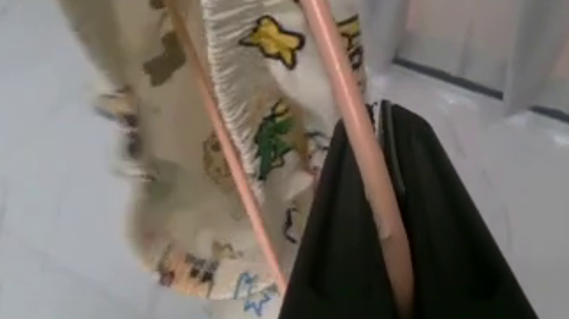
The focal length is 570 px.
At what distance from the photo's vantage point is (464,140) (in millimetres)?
1412

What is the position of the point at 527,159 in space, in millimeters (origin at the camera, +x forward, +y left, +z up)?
(1355, -597, -1)

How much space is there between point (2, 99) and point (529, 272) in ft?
4.86

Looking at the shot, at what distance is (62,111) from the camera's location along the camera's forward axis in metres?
1.64

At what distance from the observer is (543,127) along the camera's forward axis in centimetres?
140.0

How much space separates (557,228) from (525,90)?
13.86 inches

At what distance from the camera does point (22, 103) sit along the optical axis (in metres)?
1.68

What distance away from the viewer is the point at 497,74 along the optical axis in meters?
1.42

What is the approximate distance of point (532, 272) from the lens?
3.871 feet

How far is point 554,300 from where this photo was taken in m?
1.14

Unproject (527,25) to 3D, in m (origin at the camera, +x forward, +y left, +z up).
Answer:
(1.254, -0.558, 0.306)

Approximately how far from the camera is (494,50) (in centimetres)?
139.3

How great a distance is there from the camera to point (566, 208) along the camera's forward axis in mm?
1258

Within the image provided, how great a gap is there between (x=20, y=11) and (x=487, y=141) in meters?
1.55

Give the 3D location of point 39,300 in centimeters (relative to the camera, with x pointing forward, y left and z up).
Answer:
(127.8, 52.1, -30.2)
